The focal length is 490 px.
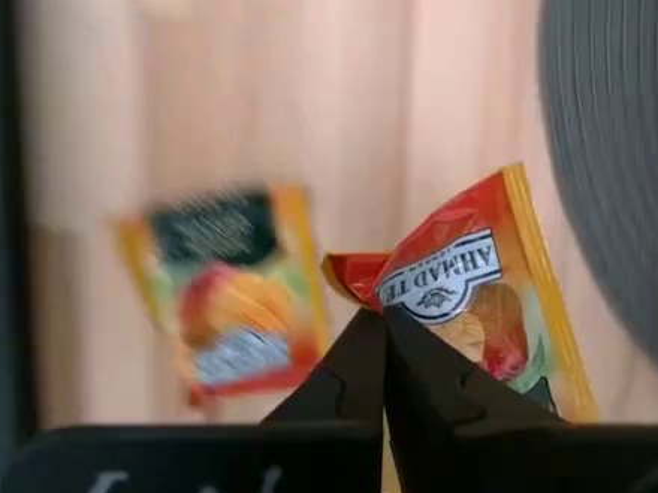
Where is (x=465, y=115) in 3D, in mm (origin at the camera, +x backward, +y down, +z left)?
(-161, -44, -46)

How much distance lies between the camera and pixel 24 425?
0.596 ft

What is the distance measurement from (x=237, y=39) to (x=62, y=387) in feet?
0.472

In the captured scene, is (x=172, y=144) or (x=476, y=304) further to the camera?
(x=172, y=144)

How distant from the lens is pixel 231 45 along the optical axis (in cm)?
16.2

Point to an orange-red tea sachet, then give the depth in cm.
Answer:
(485, 295), 10.9 cm

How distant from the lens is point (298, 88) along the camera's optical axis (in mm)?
163

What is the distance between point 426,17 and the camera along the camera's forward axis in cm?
15.7

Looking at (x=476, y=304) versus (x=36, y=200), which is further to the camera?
(x=36, y=200)

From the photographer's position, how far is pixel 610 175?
0.524ft

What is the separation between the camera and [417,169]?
0.165 meters

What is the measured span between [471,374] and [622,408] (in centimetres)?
14.0

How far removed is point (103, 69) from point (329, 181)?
0.282 feet

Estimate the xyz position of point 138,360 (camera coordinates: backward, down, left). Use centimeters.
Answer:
(-18.2, 4.3, 7.1)

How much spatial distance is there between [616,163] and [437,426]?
13.8 cm

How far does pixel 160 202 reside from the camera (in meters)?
0.172

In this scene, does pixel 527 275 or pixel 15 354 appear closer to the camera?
pixel 527 275

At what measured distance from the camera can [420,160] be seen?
0.539 feet
